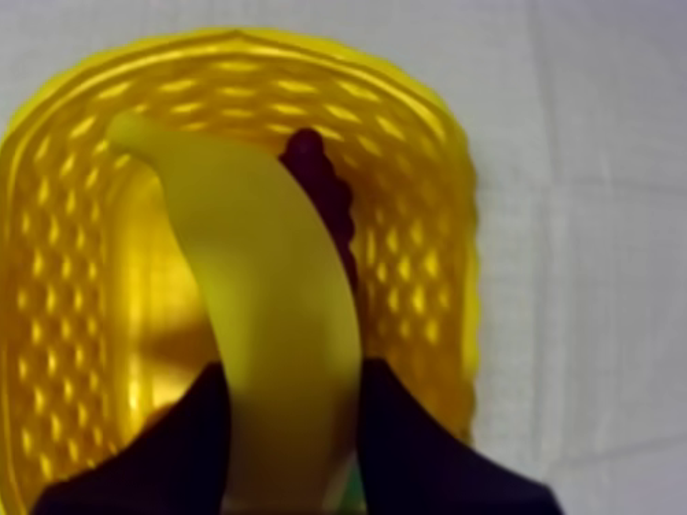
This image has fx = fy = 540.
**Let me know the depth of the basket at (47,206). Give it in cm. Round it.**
20

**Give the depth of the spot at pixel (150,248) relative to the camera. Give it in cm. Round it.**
26

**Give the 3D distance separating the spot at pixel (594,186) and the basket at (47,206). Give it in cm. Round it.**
30

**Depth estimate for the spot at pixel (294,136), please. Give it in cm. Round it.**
25

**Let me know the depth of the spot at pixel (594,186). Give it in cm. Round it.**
30

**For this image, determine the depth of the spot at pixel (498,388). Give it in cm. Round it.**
29

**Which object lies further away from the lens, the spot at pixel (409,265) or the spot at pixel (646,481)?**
spot at pixel (646,481)

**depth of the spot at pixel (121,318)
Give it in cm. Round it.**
25

